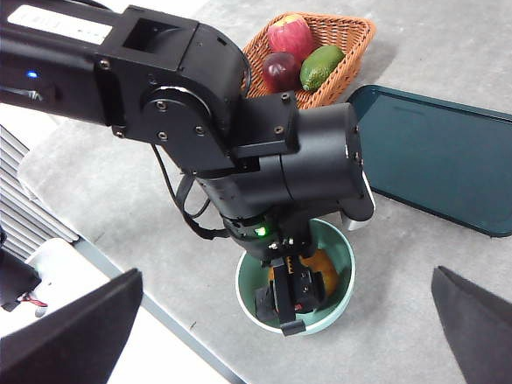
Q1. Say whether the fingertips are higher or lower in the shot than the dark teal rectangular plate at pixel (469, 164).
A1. In the shot, the fingertips appear lower than the dark teal rectangular plate at pixel (469, 164).

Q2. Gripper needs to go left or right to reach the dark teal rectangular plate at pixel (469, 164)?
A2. In this image, the dark teal rectangular plate at pixel (469, 164) sits on the gripper's right.

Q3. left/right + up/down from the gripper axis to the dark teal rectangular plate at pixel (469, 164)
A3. In the end effector's frame, pointing the fingers straight at the dark teal rectangular plate at pixel (469, 164) calls for a shift of 208mm to the right and 70mm down.

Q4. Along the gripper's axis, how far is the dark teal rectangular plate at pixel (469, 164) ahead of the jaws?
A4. The dark teal rectangular plate at pixel (469, 164) lies ahead of the gripper tips, along the gripper axis, by 326mm.

